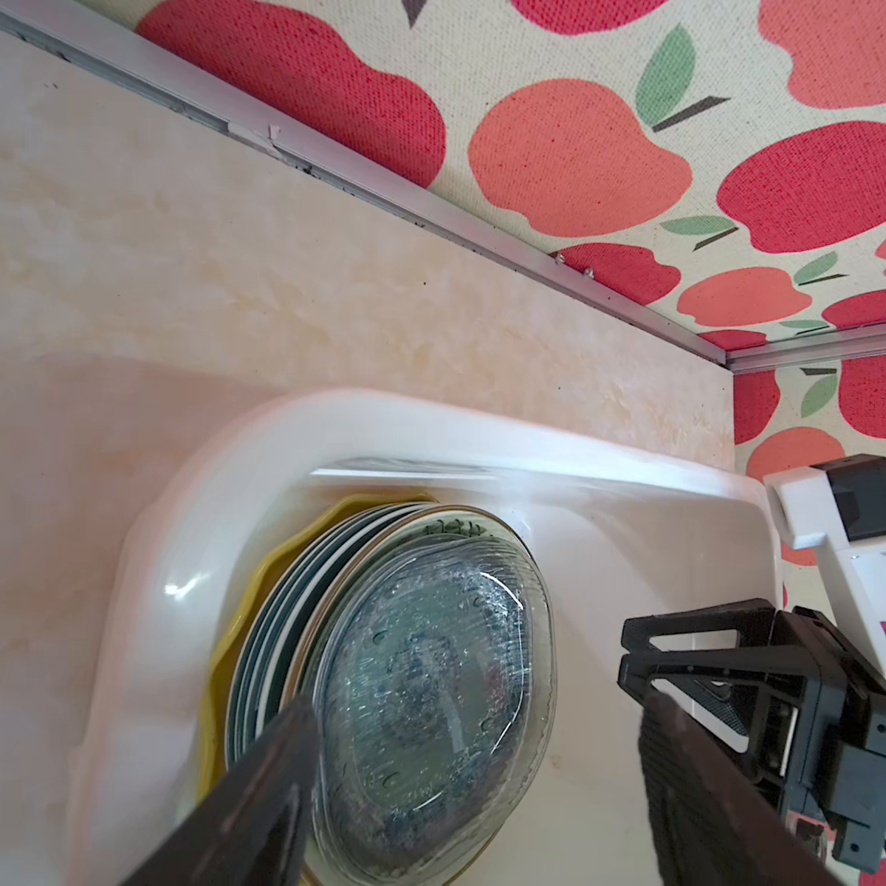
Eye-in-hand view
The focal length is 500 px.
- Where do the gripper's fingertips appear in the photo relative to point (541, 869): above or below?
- above
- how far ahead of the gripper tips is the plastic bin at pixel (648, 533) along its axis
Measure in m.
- 0.211 meters
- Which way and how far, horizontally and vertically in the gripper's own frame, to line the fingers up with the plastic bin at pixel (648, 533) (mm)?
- right by 112 millimeters, then down by 121 millimeters
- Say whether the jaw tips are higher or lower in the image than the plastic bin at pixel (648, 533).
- lower
